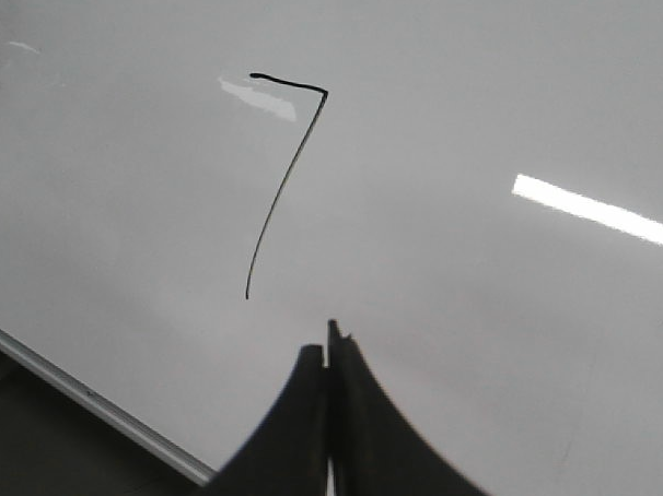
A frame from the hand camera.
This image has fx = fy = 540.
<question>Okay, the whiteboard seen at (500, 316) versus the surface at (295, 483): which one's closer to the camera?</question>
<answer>The surface at (295, 483)</answer>
